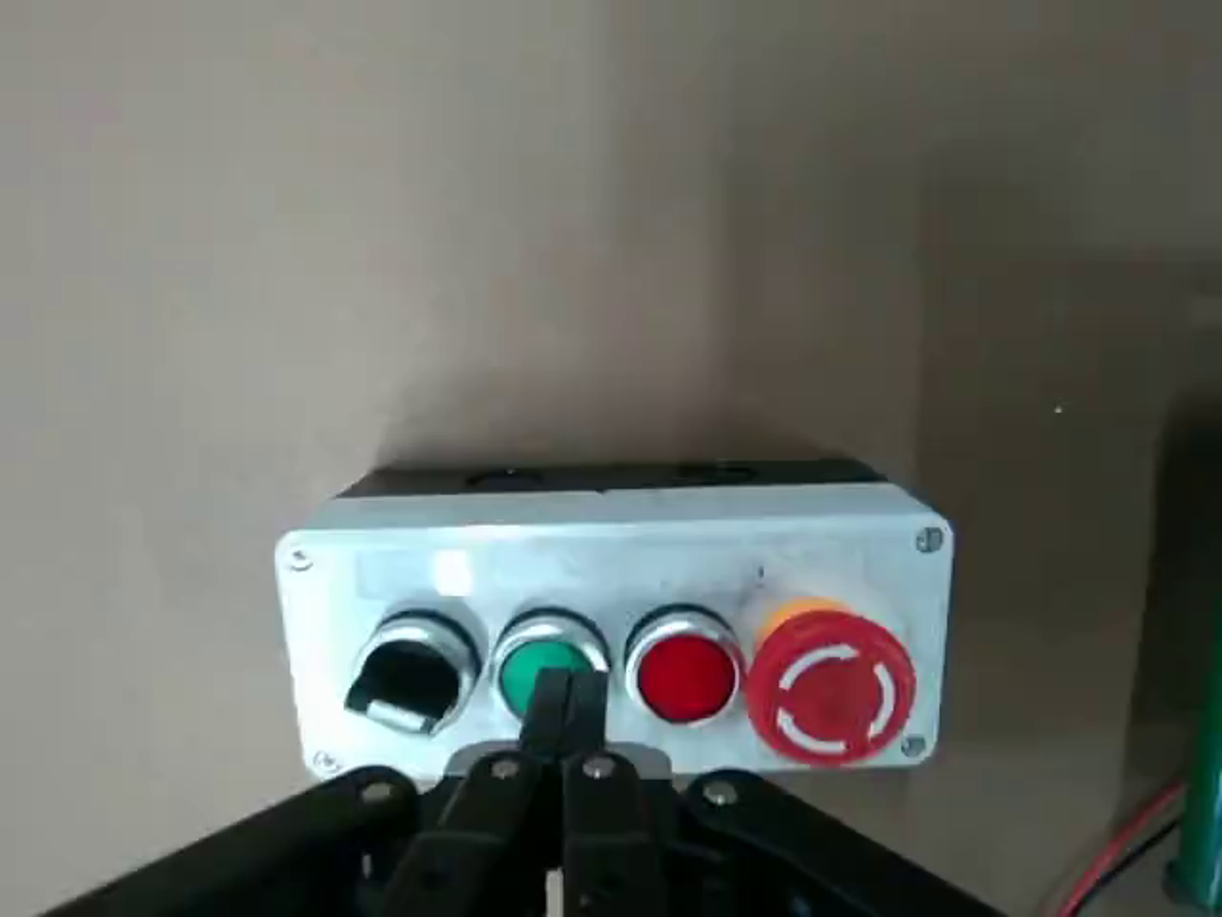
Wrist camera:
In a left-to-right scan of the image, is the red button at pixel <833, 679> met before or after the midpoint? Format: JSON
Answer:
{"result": "after"}
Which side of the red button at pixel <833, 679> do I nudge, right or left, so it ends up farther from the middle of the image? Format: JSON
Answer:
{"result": "left"}
